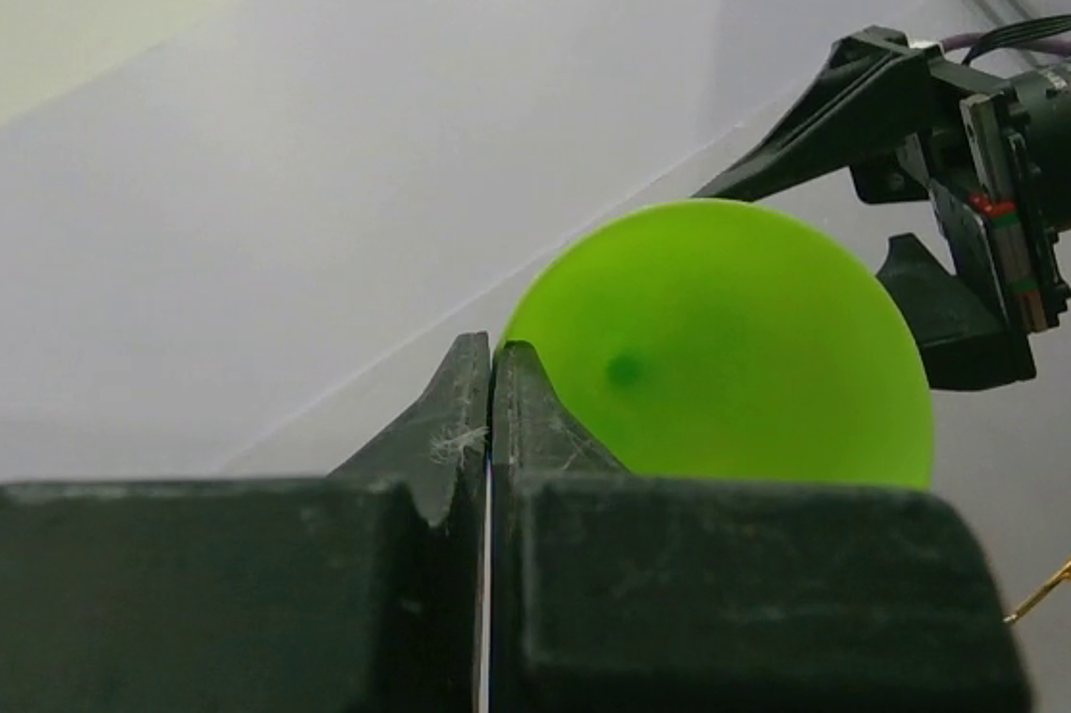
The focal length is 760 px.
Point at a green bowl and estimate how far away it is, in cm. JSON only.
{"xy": [723, 344], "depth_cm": 17.0}
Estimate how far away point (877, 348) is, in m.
0.15
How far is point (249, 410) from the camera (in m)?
0.60
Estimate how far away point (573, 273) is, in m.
0.16
